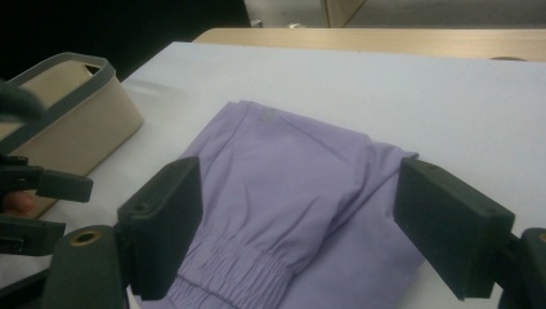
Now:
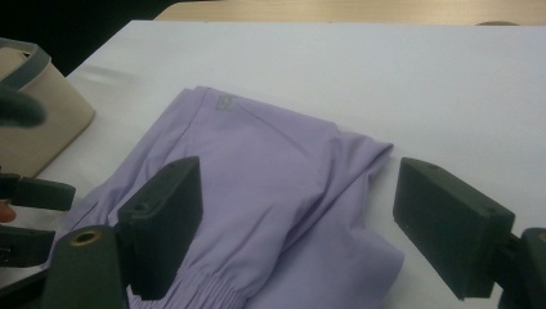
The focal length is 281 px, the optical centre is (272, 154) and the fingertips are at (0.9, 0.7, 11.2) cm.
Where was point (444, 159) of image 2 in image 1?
[464, 167]
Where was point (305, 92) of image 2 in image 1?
[338, 108]
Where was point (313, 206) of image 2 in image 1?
[353, 199]
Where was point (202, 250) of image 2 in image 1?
[257, 231]
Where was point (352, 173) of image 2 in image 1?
[385, 174]
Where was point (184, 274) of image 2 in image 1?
[241, 251]
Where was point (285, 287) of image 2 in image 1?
[328, 265]
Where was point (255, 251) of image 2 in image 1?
[304, 233]
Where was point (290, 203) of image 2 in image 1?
[333, 196]
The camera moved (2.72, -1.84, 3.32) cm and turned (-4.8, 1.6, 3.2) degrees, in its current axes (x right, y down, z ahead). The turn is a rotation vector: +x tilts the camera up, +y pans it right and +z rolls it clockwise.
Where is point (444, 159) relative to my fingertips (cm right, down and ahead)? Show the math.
Match in image 1: (464, 167)
Lens distortion: small
Corrected for the turn = (464, 167) rotated by (4.8, -1.6, -3.2) degrees = (453, 133)
Disparity in y = 133 − 159 = -26 px
Pixels from centre = 133 − 154 = -21 px
Depth = (focal length × move down − pixels from centre × move ahead) ÷ disparity = (281 × (-1.84) − (-21) × 3.32) ÷ (-26) = (-517.04 − (-69.72)) ÷ (-26) = -447.32 ÷ (-26) = 17.2 cm
Right of the camera = (x − centre x) × depth ÷ focal length = (444 − 272) × 17.2 ÷ 281 = 10.5 cm
Down from the camera = (y − centre y) × depth ÷ focal length = (159 − 154) × 17.2 ÷ 281 = 0.3 cm
Offset = (right, down, depth) − fingertips = (10.5, 0.3, 17.2) − (0.9, 0.7, 11.2) = (9.6, -0.4, 6.0) cm
Would closing now pinch that exact spot? no
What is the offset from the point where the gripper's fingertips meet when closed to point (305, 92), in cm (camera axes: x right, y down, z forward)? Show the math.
Match in image 1: (338, 108)
Lens distortion: small
Corrected for the turn = (338, 108) rotated by (4.8, -1.6, -3.2) degrees = (328, 80)
Disparity in x = 328 − 305 = 23 px
Pixels from centre = 328 − 272 = 56 px
Depth = (focal length × move right − pixels from centre × move ahead) ÷ disparity = (281 × 2.72 − 56 × 3.32) ÷ 23 = (764.32 − 185.92) ÷ 23 = 578.4 ÷ 23 = 25.1 cm
Right of the camera = (x − centre x) × depth ÷ focal length = (305 − 272) × 25.1 ÷ 281 = 2.9 cm
Down from the camera = (y − centre y) × depth ÷ focal length = (92 − 154) × 25.1 ÷ 281 = -5.5 cm
Offset = (right, down, depth) − fingertips = (2.9, -5.5, 25.1) − (0.9, 0.7, 11.2) = (2.0, -6.2, 13.9) cm
Would closing now pinch that exact spot? no
